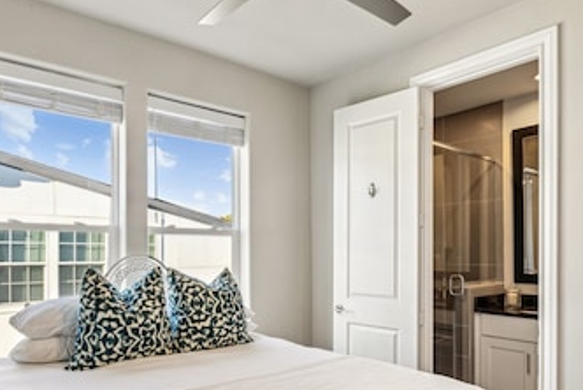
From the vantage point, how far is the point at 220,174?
3.43 meters

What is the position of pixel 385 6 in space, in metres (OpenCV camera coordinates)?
(0.36, -0.70, 1.90)

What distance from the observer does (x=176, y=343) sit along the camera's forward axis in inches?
90.1

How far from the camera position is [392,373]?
1.83 metres

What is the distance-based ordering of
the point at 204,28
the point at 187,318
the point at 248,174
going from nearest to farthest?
1. the point at 187,318
2. the point at 204,28
3. the point at 248,174

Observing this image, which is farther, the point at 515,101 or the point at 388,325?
the point at 515,101

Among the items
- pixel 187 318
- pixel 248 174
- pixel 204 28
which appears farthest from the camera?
pixel 248 174

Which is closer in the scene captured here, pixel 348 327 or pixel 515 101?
pixel 348 327

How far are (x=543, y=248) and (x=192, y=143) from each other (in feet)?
7.34

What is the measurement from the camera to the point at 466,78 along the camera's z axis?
9.59 feet

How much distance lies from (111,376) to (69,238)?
3.71 ft

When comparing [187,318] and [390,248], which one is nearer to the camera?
[187,318]

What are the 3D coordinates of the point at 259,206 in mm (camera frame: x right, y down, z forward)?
(-236, 102, 3501)

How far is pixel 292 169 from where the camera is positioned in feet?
12.3

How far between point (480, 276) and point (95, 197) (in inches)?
121

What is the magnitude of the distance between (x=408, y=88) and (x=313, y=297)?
1695mm

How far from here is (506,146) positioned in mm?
4064

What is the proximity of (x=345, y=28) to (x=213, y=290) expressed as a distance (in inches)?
67.0

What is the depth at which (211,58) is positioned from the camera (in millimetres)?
3350

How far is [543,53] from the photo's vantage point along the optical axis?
2510 millimetres

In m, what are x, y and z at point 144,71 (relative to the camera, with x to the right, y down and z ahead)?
(-0.89, -0.73, 3.02)

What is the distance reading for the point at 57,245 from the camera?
2.66 meters

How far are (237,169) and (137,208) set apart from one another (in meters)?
0.86
